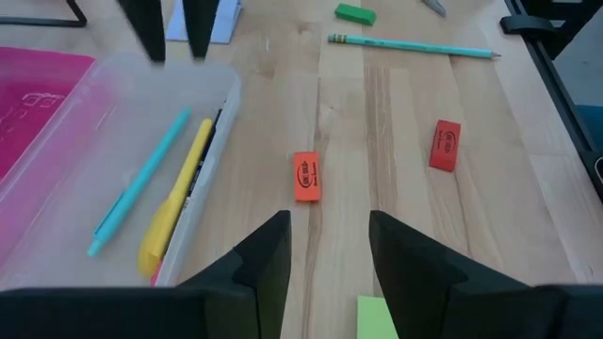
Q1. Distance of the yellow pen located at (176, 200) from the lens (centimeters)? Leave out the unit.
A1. 22.4

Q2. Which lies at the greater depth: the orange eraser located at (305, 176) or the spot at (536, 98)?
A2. spot at (536, 98)

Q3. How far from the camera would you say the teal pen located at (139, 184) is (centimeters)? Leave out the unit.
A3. 23.7

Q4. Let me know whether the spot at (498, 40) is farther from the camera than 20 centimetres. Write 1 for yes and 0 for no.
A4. 1

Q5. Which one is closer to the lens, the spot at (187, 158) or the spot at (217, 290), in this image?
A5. spot at (217, 290)

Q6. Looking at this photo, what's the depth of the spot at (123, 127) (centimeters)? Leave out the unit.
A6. 27.4

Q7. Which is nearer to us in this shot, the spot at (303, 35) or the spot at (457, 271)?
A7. spot at (457, 271)

